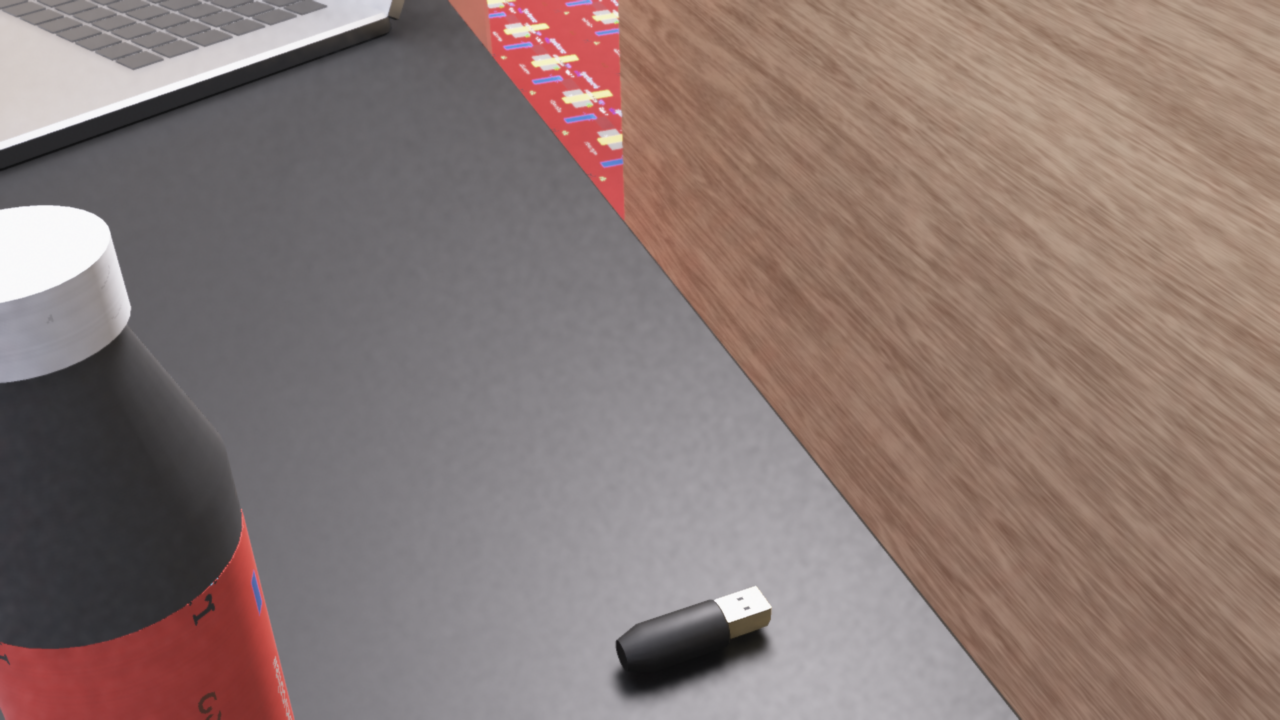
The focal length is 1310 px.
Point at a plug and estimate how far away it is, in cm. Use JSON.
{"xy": [691, 631], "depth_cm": 31.0}
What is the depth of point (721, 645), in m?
0.314
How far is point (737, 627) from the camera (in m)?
0.316
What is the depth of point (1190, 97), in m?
0.533
